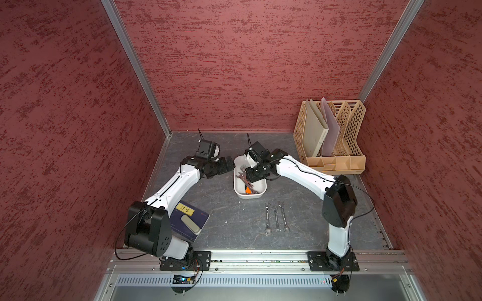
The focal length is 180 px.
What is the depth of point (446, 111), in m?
0.61
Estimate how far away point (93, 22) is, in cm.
66.4
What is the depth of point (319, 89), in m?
1.02
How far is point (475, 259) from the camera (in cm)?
53.8
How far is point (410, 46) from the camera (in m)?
0.76
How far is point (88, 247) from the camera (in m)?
0.65
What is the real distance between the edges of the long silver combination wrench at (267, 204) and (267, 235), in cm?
14.1
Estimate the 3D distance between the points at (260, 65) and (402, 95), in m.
0.64
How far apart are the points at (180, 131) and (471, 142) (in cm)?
133.6
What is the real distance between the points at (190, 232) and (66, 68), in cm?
74.2
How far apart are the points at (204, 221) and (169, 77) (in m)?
0.76
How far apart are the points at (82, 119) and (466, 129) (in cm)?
123.7
